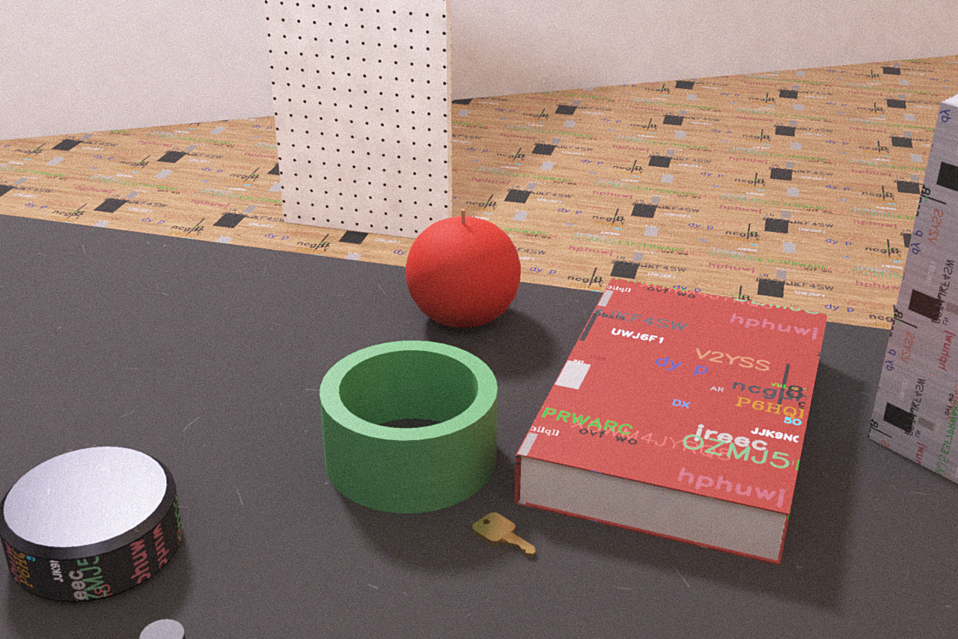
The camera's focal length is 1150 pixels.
Say the depth of the book at x=678, y=419.
Options: 119 cm | 422 cm | 63 cm | 224 cm
63 cm
Checking: how far is the key at x=501, y=533 from the book at x=678, y=419?
Options: 7 cm | 12 cm | 19 cm
12 cm
When you look at this picture and think about how far things are from the camera, which would you say is nearer, the spot at x=23, y=523 or the spot at x=907, y=402?
Options: the spot at x=907, y=402 | the spot at x=23, y=523
the spot at x=23, y=523
From this vantage point, how far off is the can at x=90, y=524?
Options: 55 cm | 27 cm | 111 cm | 226 cm
55 cm
Compared with the spot at x=450, y=470, is the spot at x=378, y=235 farther from the camera?
Options: Yes | No
Yes
Distance of the spot at x=378, y=235 relative to the can at x=90, y=524?
Options: 129 cm | 238 cm | 70 cm
238 cm
